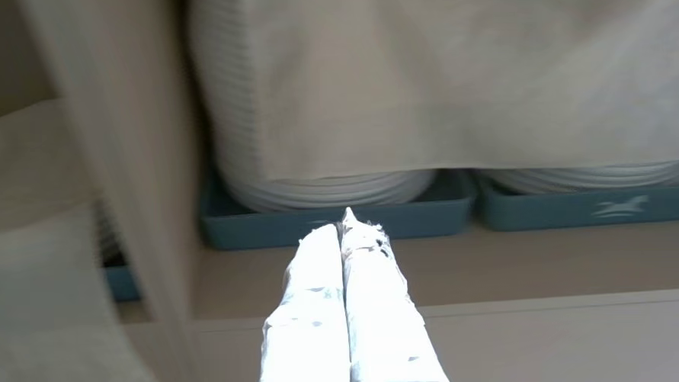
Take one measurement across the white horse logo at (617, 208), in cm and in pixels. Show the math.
True size ≈ 4.2 cm
Endpoints: (593, 213), (641, 204)
Size in pixels = √((641 - 593)² + (213 - 204)²) = 49 px
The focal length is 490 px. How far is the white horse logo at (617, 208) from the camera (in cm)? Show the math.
Depth = focal length × true size / size in pixels = 490 × 4.2 / 49 = 42.0 cm
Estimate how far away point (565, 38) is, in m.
0.336
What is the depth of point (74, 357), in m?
0.420
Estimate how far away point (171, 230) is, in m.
0.374
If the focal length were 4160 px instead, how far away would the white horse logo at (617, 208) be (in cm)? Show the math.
Depth = focal length × true size / size in pixels = 4160 × 4.2 / 49 = 356.6 cm
